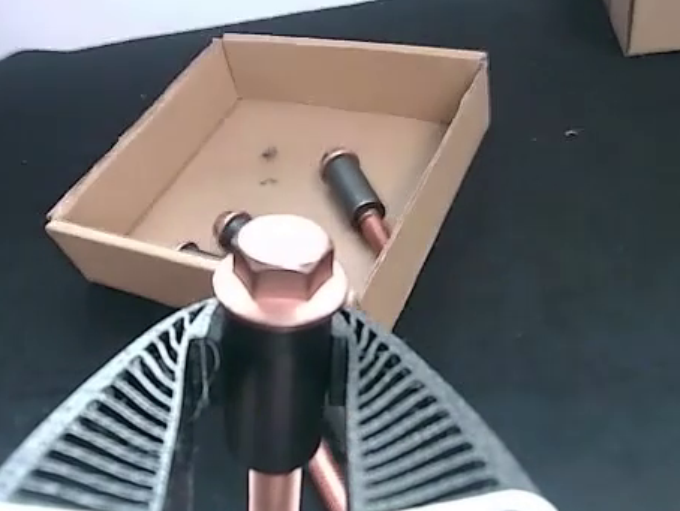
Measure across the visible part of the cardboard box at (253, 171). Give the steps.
Real size: about 16.6 cm
Endpoints: (102, 158), (456, 190)
Apparent size = sqrt((456 - 102)^2 + (190 - 158)^2) = 355 px
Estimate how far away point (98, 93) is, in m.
0.475
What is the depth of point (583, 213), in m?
0.289
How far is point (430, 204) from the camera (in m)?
0.285
